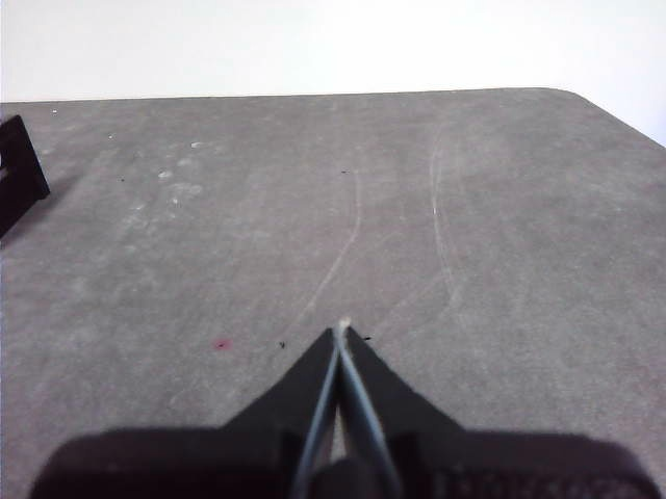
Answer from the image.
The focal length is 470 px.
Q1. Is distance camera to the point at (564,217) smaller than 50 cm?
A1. yes

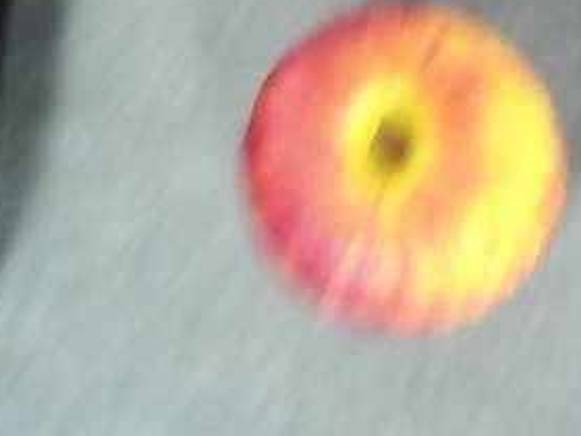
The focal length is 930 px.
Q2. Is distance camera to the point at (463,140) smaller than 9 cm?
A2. no

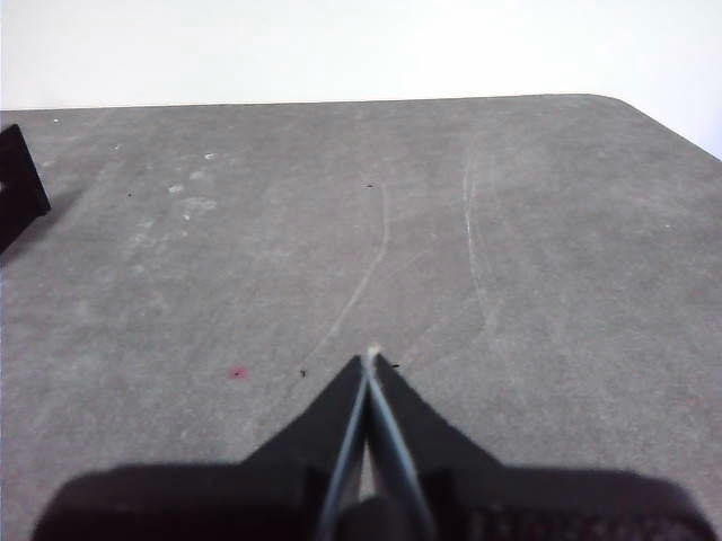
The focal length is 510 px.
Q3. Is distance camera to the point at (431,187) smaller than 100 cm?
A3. yes

